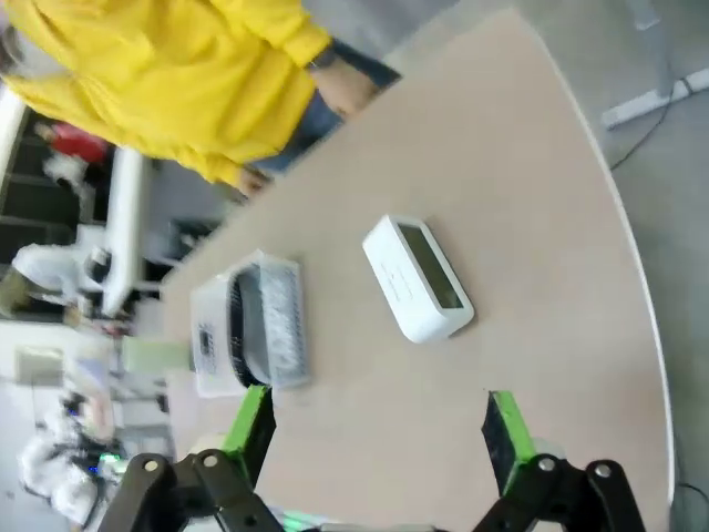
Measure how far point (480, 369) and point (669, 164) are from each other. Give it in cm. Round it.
100 cm
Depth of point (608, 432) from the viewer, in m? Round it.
0.29 m
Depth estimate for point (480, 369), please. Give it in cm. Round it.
42 cm
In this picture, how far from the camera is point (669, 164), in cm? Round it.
86 cm
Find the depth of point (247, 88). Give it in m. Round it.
0.65 m
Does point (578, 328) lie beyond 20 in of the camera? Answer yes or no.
no
